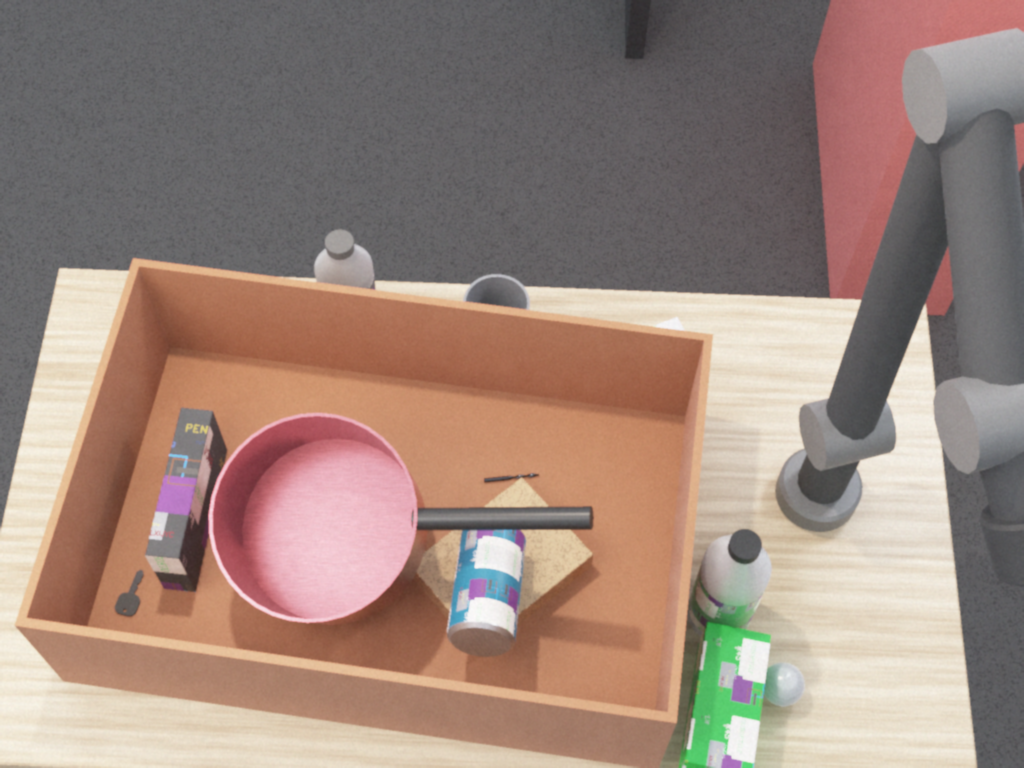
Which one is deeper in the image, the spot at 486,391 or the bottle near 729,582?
spot at 486,391
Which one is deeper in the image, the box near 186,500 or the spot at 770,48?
spot at 770,48
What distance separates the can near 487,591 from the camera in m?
1.40
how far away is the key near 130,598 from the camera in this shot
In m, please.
1.51
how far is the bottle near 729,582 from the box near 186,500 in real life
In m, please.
0.54
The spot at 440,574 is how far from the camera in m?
1.49
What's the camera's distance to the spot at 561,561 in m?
1.50
